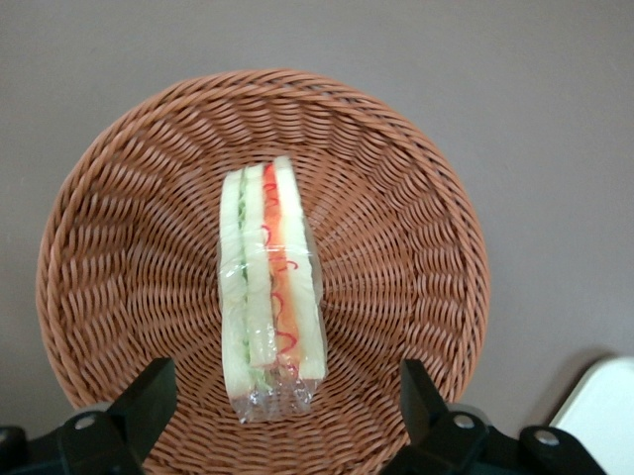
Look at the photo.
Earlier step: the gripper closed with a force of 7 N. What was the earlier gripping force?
The earlier gripping force was 7 N.
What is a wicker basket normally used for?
It is normally used for holding, carrying or serving items such as food.
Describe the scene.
A round woven basket sits on a plain grey surface with a clear-wrapped sandwich inside it. Two black gripper fingers reach in from the bottom edge, and part of a white object with a rounded corner shows at the lower right.
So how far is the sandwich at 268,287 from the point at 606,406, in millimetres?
It comes to 322 mm.
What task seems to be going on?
The gripper seems to be picking up the wrapped item from the basket or has just placed it there.
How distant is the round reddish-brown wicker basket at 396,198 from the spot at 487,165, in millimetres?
It comes to 83 mm.
